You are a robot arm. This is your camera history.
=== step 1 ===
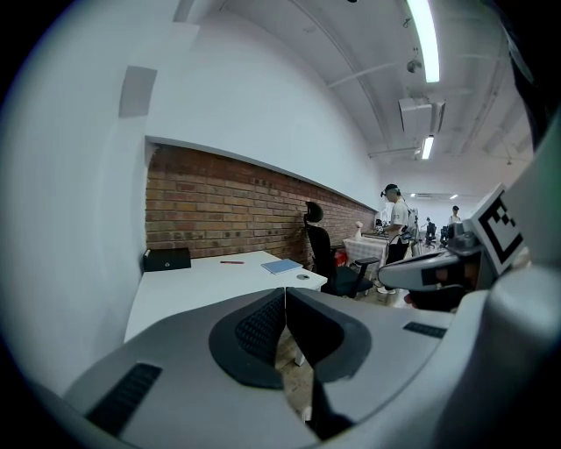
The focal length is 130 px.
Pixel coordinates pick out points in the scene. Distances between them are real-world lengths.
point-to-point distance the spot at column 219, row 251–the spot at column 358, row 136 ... 3.30 metres
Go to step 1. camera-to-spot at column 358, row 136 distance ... 2.36 metres
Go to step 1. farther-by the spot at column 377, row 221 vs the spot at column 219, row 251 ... 3.15 metres
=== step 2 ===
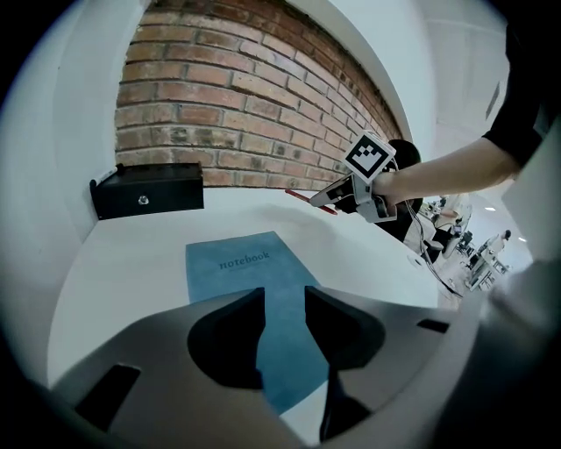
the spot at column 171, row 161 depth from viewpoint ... 0.28 metres
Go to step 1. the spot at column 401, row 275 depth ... 0.12 metres
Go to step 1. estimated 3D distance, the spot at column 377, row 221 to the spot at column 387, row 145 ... 2.45 metres
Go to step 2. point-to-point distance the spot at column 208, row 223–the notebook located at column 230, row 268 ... 0.12 metres
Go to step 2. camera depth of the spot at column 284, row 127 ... 0.40 metres
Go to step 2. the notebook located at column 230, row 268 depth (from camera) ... 0.15 metres
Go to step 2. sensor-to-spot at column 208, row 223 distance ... 0.23 metres
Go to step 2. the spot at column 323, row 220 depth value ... 0.37 metres
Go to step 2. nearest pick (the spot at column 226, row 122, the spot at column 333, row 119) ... the spot at column 226, row 122
